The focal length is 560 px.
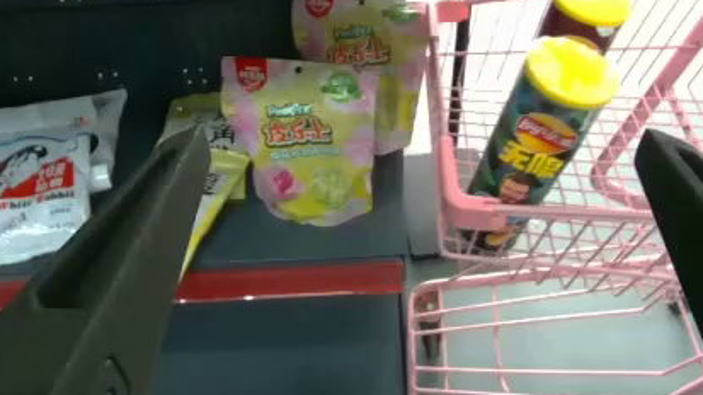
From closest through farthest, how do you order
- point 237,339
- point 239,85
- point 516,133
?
1. point 516,133
2. point 239,85
3. point 237,339

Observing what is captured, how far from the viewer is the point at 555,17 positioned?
47.0 cm

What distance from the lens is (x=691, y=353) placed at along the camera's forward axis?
111.1 cm

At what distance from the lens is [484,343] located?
114.6cm

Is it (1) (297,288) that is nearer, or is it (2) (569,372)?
(1) (297,288)

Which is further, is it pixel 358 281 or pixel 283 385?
pixel 283 385

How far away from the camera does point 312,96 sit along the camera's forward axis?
58.8cm

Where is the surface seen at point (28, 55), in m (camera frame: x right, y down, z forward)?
(-0.443, -0.196, 0.779)

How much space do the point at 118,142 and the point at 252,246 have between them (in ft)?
0.887

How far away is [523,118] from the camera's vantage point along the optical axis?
41.9 cm

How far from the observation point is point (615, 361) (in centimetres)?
111.3

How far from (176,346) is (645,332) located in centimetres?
92.2

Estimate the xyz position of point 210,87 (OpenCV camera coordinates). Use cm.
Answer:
(-20.5, -16.1, 81.9)

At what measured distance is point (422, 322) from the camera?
42.12 inches

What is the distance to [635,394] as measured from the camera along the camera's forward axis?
1.068m

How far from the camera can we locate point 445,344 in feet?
3.757

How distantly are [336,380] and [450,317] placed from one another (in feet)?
1.017

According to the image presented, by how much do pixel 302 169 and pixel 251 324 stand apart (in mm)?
491

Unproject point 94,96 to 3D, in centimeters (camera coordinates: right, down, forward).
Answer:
(-36.5, -14.5, 80.8)

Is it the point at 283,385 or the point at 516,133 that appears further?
the point at 283,385

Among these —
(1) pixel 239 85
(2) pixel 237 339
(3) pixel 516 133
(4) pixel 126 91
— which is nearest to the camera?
(3) pixel 516 133

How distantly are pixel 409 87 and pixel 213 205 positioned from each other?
282mm

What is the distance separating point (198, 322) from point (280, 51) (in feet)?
1.770
